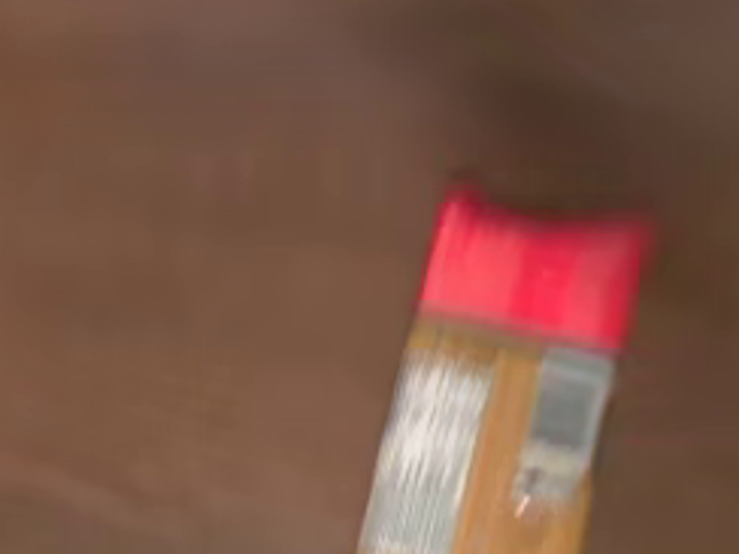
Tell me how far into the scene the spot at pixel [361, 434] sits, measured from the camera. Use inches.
~17.6 inches
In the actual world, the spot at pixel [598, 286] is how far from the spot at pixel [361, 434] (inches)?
~4.8 inches
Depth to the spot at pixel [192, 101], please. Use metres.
~0.509 metres
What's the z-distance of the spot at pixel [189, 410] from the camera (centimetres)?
~46.1 centimetres
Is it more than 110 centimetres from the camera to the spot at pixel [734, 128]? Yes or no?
no
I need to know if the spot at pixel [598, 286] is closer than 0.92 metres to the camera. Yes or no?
yes
